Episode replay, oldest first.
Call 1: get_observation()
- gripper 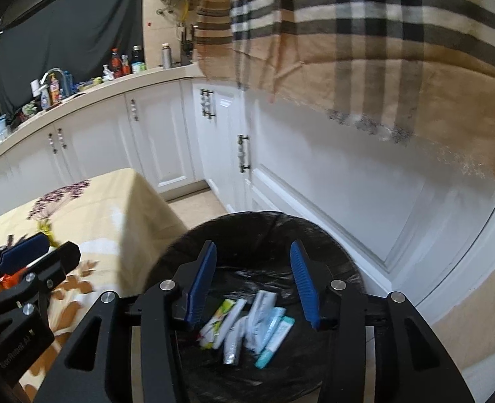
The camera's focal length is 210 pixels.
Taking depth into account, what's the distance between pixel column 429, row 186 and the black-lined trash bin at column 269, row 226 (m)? 0.238
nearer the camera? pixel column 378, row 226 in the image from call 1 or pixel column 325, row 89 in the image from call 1 pixel column 325, row 89 in the image from call 1
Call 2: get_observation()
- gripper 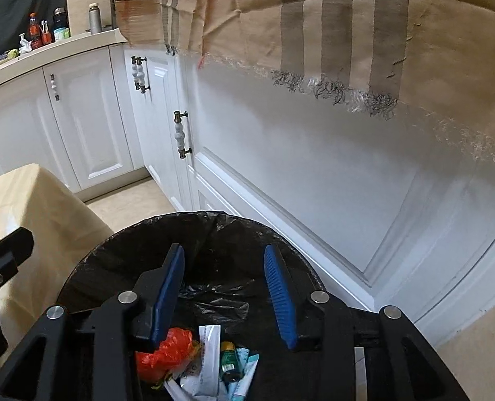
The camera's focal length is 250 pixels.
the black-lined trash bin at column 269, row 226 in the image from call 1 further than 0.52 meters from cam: No
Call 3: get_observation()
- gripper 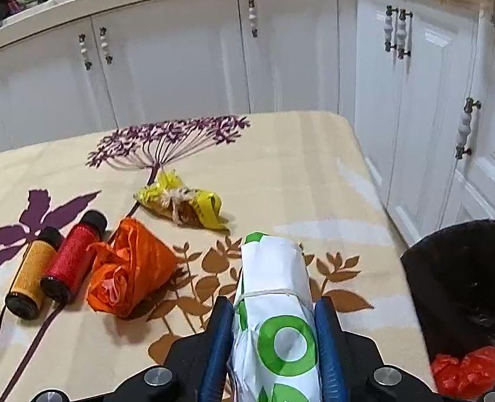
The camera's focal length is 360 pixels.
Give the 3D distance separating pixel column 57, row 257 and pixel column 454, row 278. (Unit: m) 0.351
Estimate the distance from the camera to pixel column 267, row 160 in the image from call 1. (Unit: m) 0.501
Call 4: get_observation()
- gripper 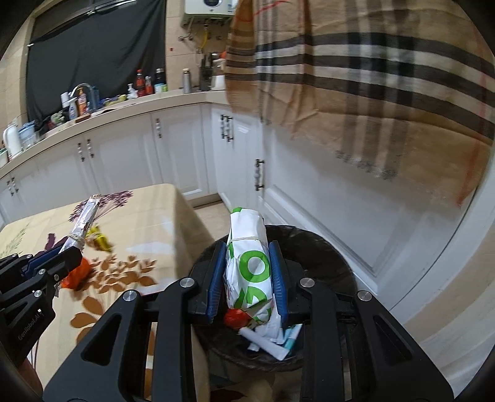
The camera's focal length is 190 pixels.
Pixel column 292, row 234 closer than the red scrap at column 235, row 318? No
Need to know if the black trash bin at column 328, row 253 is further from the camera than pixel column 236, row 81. No
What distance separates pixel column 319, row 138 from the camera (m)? 0.298
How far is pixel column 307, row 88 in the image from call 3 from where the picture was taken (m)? 1.111
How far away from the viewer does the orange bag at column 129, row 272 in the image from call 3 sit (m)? 0.175
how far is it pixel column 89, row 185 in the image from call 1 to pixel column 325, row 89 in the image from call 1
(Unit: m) 0.395
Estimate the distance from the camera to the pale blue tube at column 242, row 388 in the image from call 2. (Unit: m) 0.210
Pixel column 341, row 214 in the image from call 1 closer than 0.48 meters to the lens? Yes
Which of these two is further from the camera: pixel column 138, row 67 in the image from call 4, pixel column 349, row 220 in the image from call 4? pixel column 138, row 67 in the image from call 4
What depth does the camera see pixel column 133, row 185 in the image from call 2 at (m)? 1.169
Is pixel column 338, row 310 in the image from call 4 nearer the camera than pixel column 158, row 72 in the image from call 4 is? Yes
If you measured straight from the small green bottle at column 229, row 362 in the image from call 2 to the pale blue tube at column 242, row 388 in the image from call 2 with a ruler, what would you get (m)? 0.036
